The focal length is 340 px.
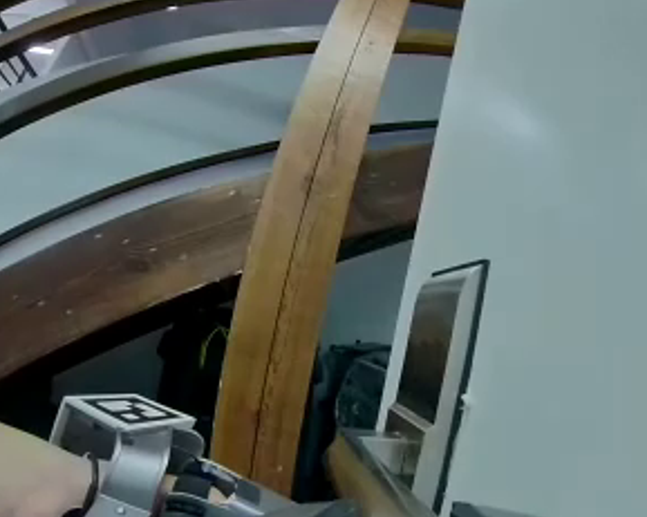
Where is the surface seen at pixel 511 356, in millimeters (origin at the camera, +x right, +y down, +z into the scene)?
(95, 48, 149)

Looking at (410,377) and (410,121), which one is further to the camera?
(410,121)

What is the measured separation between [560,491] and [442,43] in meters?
1.07

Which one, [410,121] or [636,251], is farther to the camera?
[410,121]

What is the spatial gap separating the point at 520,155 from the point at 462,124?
0.12m

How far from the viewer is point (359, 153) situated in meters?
0.69

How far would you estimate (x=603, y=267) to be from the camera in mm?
111

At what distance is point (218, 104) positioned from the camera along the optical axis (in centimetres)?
240.2

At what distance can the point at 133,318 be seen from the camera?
724 millimetres

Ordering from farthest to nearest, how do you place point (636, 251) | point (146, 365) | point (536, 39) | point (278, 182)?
point (146, 365) > point (278, 182) > point (536, 39) > point (636, 251)

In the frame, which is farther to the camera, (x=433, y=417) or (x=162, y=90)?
(x=162, y=90)

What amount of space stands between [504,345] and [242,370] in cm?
49.2

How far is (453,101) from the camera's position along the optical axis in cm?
34.2

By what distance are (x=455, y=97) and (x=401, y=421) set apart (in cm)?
32.6

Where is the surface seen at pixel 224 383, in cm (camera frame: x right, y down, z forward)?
(-17.3, 20.3, 55.6)

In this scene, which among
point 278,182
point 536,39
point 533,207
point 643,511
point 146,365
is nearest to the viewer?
point 643,511

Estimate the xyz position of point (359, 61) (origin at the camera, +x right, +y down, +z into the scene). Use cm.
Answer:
(5.9, -42.5, 71.7)

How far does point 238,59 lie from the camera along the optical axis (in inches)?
29.17

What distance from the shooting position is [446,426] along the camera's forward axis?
17.3 cm

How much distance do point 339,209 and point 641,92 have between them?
55.7 centimetres

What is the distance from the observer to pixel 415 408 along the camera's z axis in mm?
203

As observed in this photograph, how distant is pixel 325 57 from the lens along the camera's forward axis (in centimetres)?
69.8

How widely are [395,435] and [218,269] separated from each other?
0.62 metres
